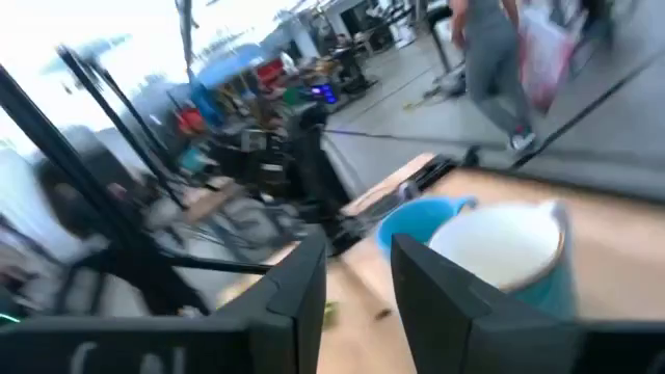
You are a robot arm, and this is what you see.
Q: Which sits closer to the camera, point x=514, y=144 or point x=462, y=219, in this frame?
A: point x=462, y=219
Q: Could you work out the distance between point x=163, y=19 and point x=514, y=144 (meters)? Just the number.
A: 4.10
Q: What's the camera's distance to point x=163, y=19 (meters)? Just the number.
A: 4.05
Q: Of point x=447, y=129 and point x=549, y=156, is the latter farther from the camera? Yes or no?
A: no
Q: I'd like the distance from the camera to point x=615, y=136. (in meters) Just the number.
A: 2.03
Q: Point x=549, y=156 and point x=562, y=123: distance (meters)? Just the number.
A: 0.45
